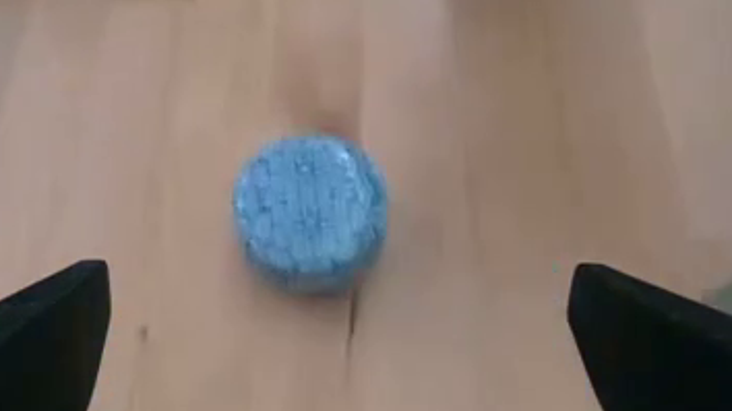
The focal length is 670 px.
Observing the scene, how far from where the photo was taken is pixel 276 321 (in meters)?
0.28

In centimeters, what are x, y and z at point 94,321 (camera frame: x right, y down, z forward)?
(-4.0, 1.7, 9.5)

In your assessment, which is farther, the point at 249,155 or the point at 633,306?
the point at 249,155

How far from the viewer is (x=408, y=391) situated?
0.880ft

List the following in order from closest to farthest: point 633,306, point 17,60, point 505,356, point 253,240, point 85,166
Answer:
point 633,306 → point 253,240 → point 505,356 → point 85,166 → point 17,60

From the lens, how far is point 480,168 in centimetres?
31.4

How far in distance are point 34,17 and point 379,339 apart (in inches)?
10.14

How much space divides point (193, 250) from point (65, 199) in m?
0.07

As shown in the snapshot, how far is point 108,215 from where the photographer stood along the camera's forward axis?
11.75 inches

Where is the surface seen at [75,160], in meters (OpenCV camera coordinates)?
(-0.141, -0.022, 0.312)

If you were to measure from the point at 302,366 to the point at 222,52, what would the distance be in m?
0.17

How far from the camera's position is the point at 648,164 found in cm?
31.6

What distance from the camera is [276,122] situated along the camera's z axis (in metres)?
0.32

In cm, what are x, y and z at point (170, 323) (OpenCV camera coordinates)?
(-8.2, 5.0, 27.7)

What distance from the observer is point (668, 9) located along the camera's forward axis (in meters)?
0.36

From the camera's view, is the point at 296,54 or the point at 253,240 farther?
the point at 296,54

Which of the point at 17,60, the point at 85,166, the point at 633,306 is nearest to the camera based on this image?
the point at 633,306

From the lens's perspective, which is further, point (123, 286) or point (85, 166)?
point (85, 166)

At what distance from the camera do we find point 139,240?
0.29 m

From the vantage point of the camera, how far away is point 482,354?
276 mm

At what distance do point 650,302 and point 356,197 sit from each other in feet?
0.56

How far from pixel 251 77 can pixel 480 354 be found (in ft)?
0.56

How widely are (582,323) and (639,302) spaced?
0.02m
